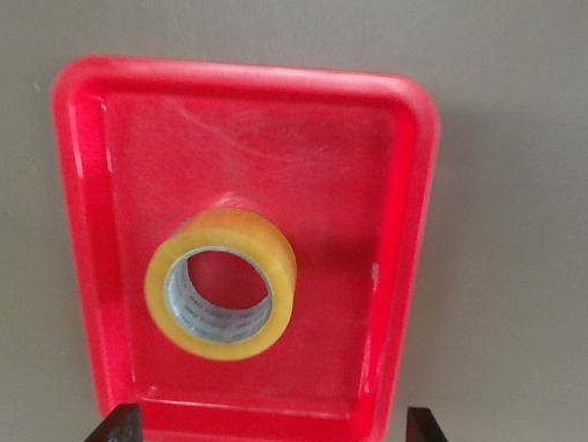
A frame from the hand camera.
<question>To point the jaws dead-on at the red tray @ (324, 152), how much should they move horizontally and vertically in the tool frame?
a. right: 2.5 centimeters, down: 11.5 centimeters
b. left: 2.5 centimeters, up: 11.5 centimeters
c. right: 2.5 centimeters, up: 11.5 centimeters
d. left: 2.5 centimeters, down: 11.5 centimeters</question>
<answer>c</answer>
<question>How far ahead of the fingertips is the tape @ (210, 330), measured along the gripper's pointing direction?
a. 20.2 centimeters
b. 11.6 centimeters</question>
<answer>a</answer>
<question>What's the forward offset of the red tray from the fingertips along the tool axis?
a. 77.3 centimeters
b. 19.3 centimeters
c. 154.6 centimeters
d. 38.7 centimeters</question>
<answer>b</answer>
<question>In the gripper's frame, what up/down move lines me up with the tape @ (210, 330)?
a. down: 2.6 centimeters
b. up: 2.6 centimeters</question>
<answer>a</answer>
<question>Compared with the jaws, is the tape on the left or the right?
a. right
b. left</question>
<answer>b</answer>
